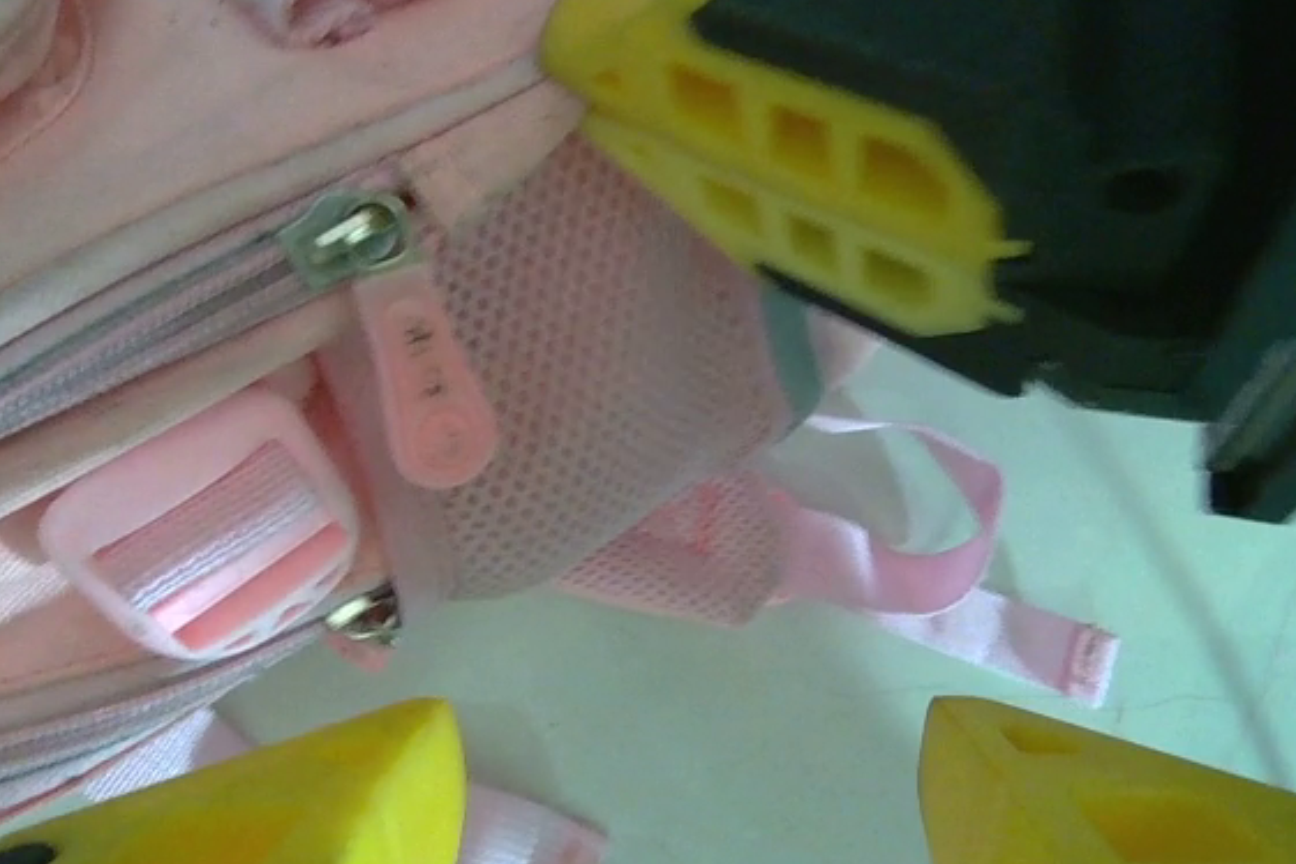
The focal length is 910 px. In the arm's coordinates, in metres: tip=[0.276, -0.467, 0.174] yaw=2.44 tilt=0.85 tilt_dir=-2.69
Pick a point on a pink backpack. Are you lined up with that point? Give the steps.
Pink backpack: at (322, 349)
Where the gripper would land, going straight down: (438, 702)
Gap right in the picture ≈ -0.039 m
Gap up in the picture ≈ 0.049 m
Picture right, in the arm's axes = (cos(yaw), sin(yaw)) = (cos(2.44), sin(2.44)) = (-0.764, 0.645)
Picture up, in the arm's axes = (-sin(yaw), cos(yaw)) = (-0.645, -0.764)
Move = gap right · picture right + gap up · picture up = -0.039 · (-0.764, 0.645) + 0.049 · (-0.645, -0.764) = (-0.002, -0.063) m
Goal = tip + move = (0.276, -0.467) + (-0.002, -0.063) = (0.274, -0.530) m
Length of the move = √((-0.002)² + (-0.063)²) = 0.063 m
Lined up (within 0.02 m)? 0.063 ≥ 0.02, so no
